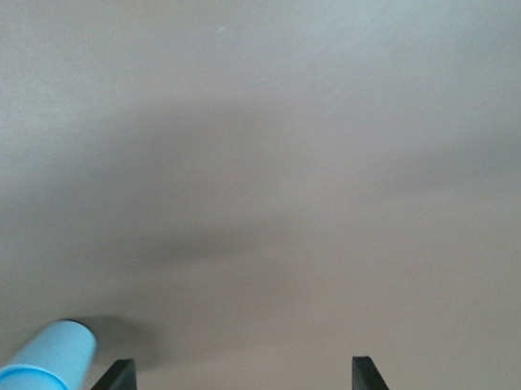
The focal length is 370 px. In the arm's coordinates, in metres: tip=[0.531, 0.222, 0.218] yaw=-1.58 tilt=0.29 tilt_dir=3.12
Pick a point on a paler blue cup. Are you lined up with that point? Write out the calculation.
Paler blue cup: at (42, 379)
Spot straight below the gripper: (257, 202)
Offset right in the picture ≈ -0.195 m
Offset up in the picture ≈ -0.134 m
Picture right, in the arm's axes = (cos(yaw), sin(yaw)) = (cos(-1.58), sin(-1.58)) = (-0.009, -1.000)
Picture up, in the arm's axes = (-sin(yaw), cos(yaw)) = (1.000, -0.009)
Move = offset right · picture right + offset up · picture up = -0.195 · (-0.009, -1.000) + (-0.134) · (1.000, -0.009) = (-0.132, 0.196) m
New position = tip + move = (0.531, 0.222) + (-0.132, 0.196) = (0.399, 0.418) m
Length of the move = √((-0.132)² + 0.196²) = 0.236 m
Lined up (within 0.02 m)? 0.236 ≥ 0.02, so no
